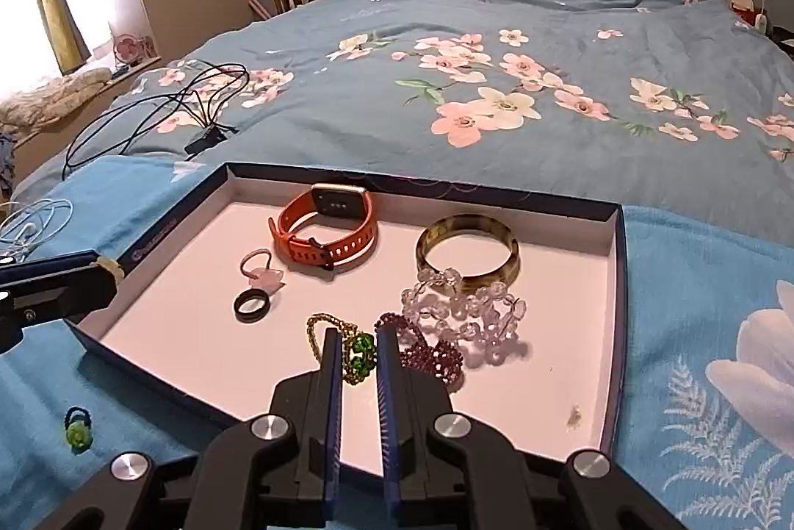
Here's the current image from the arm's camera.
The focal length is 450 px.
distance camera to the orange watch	0.31 metres
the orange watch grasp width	0.07 metres
